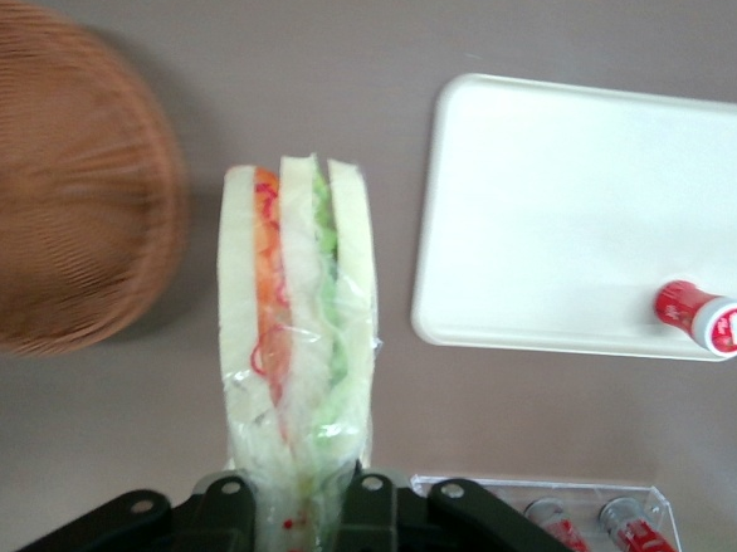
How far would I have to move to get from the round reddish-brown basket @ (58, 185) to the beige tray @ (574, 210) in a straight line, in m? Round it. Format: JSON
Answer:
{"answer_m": 0.49}
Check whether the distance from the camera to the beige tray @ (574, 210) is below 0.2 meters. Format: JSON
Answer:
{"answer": false}
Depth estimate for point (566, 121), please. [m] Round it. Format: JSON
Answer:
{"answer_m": 0.46}
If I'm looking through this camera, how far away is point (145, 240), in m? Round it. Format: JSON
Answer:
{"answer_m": 0.46}
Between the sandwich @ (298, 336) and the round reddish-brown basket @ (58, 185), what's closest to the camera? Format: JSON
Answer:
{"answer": "sandwich"}
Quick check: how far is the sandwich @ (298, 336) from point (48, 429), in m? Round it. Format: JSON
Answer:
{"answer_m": 0.53}
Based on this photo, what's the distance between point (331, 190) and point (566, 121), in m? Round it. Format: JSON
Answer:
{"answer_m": 0.39}
